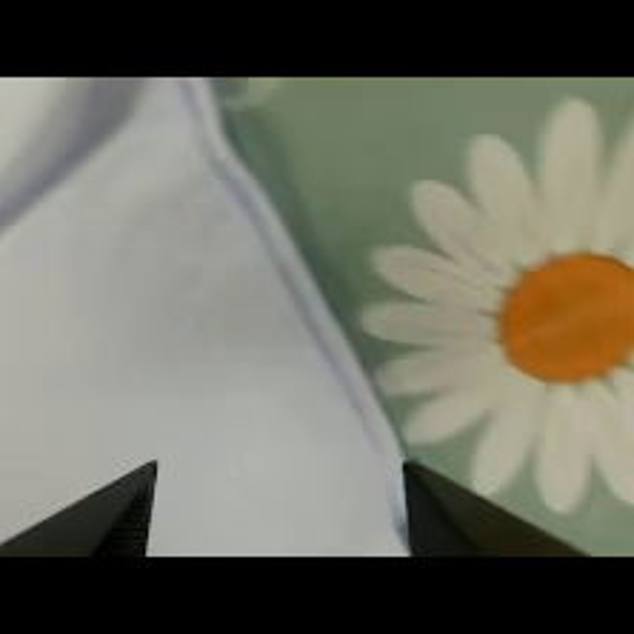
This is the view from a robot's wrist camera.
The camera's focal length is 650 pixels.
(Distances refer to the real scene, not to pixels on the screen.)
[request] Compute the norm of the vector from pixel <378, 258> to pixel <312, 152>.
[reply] ~39 millimeters
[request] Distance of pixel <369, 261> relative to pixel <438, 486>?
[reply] ~75 millimeters
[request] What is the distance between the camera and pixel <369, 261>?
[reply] ~211 millimeters
